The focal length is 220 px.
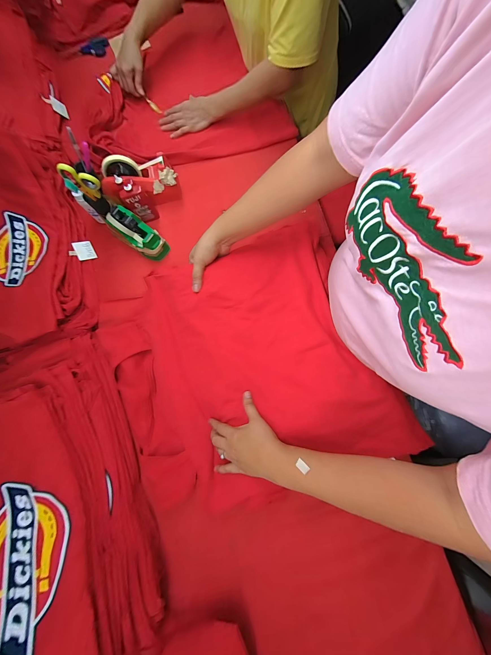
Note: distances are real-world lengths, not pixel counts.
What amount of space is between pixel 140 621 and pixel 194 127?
113.7cm

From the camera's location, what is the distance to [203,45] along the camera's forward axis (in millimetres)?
734

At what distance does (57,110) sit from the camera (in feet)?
2.327

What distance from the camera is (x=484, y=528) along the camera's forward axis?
0.706ft

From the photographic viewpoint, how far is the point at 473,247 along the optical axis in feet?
0.544

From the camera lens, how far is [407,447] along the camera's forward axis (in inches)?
16.48

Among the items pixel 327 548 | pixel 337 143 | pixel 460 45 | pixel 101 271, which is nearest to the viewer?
pixel 460 45

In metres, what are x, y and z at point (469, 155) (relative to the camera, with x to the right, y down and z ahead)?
(0.152, -0.117, 0.153)

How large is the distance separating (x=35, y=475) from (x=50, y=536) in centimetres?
10.2

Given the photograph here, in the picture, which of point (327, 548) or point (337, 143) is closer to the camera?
point (337, 143)

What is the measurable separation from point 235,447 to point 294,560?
0.290 metres

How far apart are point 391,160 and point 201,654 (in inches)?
31.51

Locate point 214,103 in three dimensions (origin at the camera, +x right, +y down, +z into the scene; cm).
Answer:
(-8.7, -62.1, 62.4)

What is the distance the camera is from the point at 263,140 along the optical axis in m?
0.657

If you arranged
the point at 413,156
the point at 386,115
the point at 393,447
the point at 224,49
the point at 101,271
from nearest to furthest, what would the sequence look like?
the point at 413,156, the point at 386,115, the point at 393,447, the point at 101,271, the point at 224,49

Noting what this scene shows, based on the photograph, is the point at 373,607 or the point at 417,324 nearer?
the point at 417,324

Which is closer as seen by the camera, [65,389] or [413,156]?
[413,156]

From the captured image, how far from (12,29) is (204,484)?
132.2 centimetres

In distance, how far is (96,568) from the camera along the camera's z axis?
372 millimetres

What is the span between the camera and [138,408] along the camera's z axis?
0.521 meters

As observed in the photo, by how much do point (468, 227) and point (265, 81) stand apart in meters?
0.699

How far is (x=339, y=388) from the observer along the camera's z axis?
429mm

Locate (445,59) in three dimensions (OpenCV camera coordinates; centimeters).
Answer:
(14.0, -18.8, 15.8)
